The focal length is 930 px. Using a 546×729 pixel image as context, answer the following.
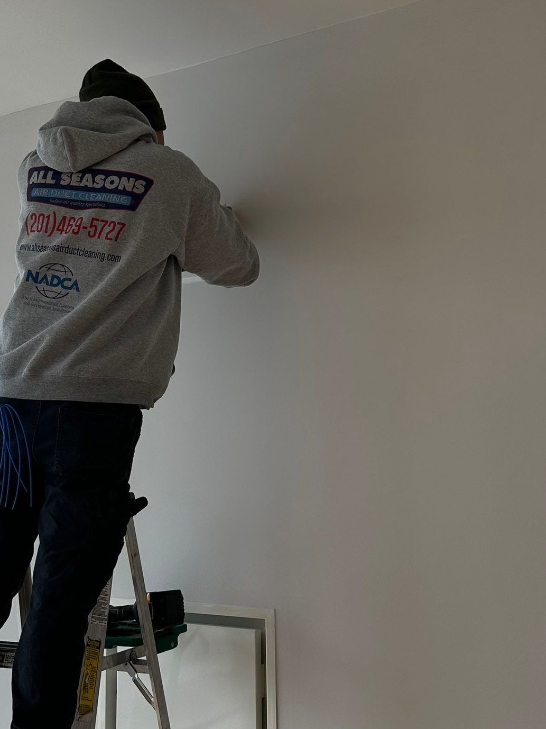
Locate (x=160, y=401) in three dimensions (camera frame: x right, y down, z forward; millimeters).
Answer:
(-304, 99, 2499)

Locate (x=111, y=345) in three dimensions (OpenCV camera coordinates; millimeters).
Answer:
(-305, -37, 1730)

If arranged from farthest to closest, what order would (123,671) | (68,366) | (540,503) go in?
(123,671) → (540,503) → (68,366)

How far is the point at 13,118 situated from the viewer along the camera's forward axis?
287cm

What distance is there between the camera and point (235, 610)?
2.32 m

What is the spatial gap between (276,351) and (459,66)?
81 cm

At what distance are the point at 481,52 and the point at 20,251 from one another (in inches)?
45.8

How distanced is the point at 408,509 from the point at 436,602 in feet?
0.69

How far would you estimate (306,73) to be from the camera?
239 cm

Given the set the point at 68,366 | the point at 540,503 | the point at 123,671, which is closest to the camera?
the point at 68,366

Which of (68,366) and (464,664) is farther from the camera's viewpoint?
(464,664)

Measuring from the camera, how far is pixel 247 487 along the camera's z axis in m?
2.35

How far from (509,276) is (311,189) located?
553 millimetres

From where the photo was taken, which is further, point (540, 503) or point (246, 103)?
point (246, 103)

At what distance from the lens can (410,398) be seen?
218cm

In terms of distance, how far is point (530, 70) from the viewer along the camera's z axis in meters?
2.13

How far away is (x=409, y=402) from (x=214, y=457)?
541 millimetres

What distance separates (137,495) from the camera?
8.33 ft

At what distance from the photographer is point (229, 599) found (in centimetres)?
235

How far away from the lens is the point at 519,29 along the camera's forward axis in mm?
2151

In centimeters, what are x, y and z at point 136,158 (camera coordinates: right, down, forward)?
(-27, -41, 182)

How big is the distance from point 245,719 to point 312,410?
77 centimetres

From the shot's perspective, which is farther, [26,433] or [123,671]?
[123,671]
